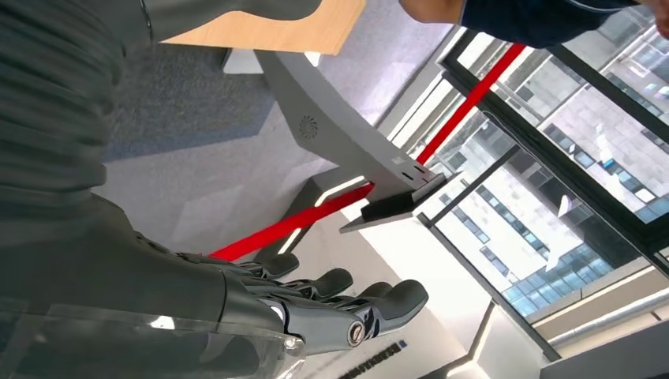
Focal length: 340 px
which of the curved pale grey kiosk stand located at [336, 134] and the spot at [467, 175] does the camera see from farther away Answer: The spot at [467, 175]
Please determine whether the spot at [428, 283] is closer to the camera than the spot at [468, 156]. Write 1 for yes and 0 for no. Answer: 1
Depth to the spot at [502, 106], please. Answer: 3.70 m
